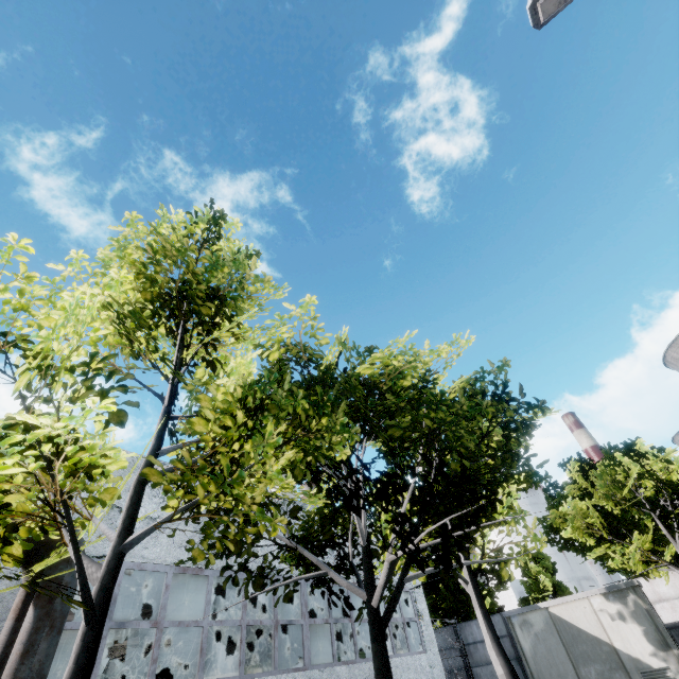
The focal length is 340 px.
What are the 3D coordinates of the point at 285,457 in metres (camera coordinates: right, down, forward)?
(-0.71, 1.58, 4.53)

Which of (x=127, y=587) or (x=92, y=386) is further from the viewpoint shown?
(x=127, y=587)

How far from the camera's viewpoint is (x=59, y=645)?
2392cm

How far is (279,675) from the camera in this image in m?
10.1

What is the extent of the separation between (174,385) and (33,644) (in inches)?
183

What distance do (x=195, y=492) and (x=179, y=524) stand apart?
7291mm

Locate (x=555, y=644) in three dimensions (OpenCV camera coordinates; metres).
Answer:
(8.88, 12.54, 13.96)

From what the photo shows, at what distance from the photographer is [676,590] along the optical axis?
49.4ft

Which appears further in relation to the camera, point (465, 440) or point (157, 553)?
point (157, 553)

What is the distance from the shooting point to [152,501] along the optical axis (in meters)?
9.94

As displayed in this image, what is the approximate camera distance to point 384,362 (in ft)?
19.5

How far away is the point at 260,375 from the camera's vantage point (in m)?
6.02

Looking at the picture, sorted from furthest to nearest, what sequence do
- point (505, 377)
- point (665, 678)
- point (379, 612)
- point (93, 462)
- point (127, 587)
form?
point (127, 587) → point (665, 678) → point (505, 377) → point (379, 612) → point (93, 462)

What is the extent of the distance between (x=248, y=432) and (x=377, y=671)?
4701mm

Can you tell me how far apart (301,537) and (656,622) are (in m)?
14.6

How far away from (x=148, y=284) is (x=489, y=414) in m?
5.94

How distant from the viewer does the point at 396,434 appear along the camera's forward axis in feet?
21.2

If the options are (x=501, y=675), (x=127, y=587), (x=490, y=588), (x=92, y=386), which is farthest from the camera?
(x=490, y=588)

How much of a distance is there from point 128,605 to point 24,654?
18.2 meters

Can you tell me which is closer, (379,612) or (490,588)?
(379,612)

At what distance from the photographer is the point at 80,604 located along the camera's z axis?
9.00ft

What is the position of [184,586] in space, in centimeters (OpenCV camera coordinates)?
(-814, 1292, 1778)

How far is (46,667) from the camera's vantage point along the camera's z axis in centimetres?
532
